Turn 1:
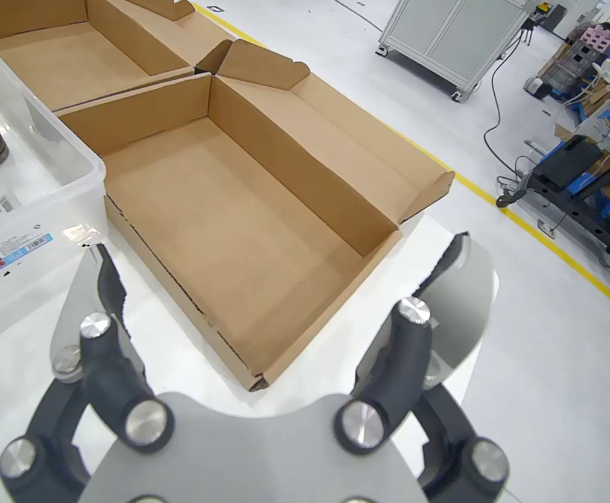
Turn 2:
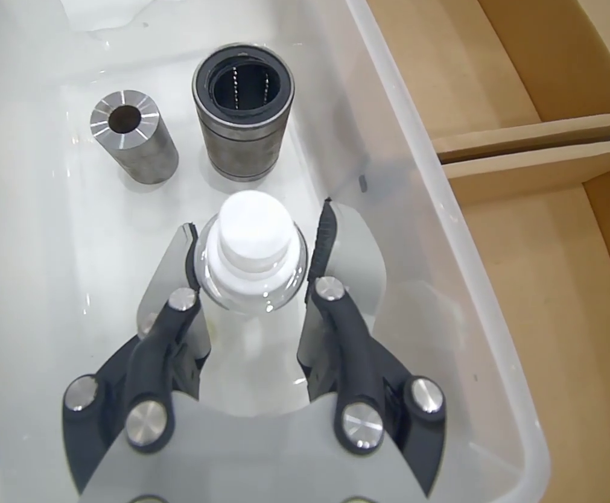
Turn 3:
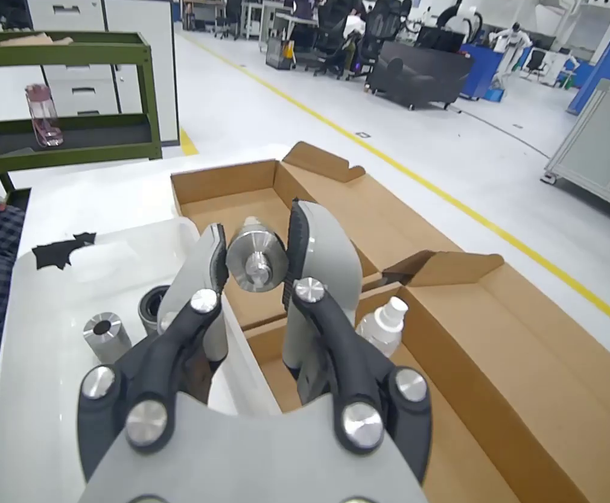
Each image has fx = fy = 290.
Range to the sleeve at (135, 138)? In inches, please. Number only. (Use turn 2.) 5.5
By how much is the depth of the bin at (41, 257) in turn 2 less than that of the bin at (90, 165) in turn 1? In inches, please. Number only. 1.8
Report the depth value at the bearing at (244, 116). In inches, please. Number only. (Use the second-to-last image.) 5.2
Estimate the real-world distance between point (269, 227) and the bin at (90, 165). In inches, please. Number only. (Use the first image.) 7.8
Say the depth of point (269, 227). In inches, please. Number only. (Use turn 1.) 13.9
